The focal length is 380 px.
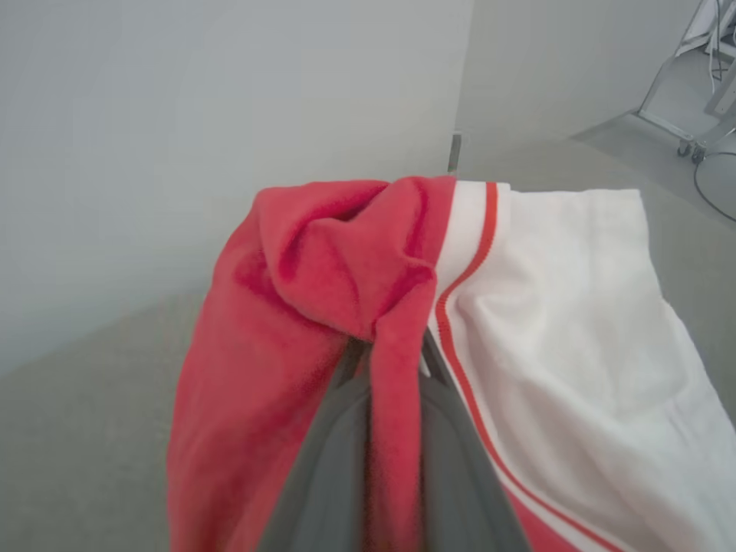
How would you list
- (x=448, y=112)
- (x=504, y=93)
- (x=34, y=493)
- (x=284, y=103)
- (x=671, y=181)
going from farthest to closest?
(x=671, y=181) → (x=504, y=93) → (x=448, y=112) → (x=284, y=103) → (x=34, y=493)

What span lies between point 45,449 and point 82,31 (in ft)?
1.065

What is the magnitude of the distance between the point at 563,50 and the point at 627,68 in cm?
37.2

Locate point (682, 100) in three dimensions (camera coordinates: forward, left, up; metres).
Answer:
(1.316, -1.226, 0.685)

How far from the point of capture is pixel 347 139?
1.717 ft

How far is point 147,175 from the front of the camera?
401 mm

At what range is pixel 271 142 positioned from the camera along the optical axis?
0.458 m

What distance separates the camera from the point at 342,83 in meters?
0.463

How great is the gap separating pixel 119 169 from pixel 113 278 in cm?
14.1

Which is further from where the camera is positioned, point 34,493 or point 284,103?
point 284,103

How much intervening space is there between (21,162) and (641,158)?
1427mm

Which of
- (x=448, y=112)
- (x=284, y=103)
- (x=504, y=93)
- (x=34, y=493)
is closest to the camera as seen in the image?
(x=34, y=493)

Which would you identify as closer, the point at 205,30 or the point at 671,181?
the point at 205,30

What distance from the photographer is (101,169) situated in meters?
0.372

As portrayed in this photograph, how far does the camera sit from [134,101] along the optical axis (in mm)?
350

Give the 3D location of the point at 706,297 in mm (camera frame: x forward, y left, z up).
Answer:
(363, -358, -23)

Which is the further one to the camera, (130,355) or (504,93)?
(504,93)

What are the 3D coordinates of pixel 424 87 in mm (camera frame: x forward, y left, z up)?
(542, -84, 280)

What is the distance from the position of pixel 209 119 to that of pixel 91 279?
225mm

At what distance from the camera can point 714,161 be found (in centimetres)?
110.2

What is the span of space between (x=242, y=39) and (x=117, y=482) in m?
0.393

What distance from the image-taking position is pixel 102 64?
31.7 centimetres

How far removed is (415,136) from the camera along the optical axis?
599 mm
